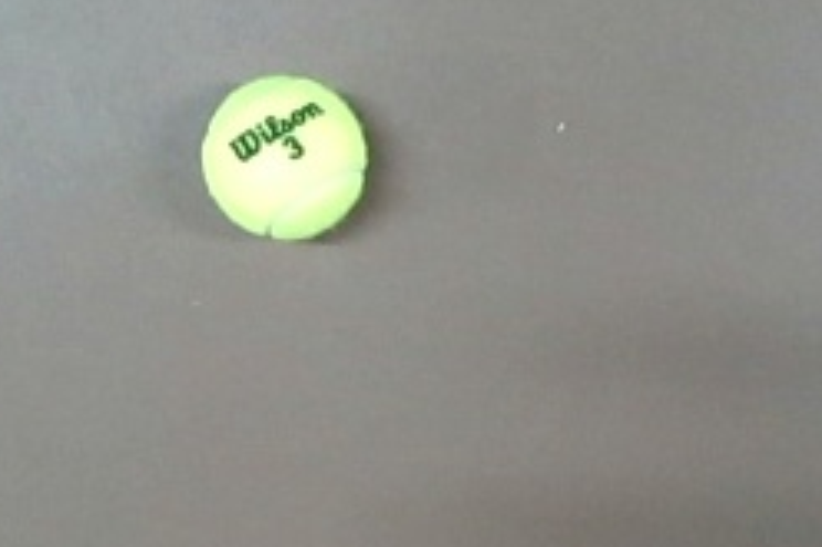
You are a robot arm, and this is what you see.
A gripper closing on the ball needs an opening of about seven centimetres.
